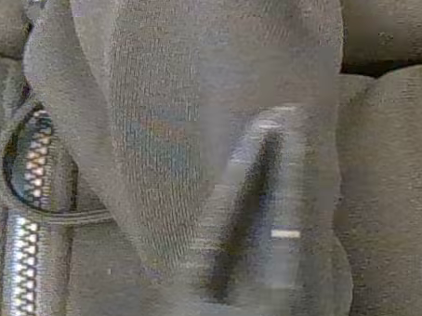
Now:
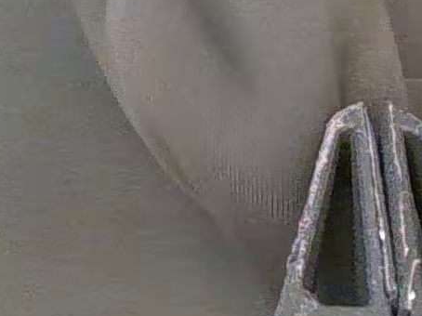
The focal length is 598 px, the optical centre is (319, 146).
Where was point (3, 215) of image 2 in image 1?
out of view
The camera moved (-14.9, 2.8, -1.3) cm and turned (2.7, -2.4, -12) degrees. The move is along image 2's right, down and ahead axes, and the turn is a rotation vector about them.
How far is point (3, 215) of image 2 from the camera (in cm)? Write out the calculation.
Match in image 1: out of view, so can't triangulate
Depth ≈ 18.8 cm
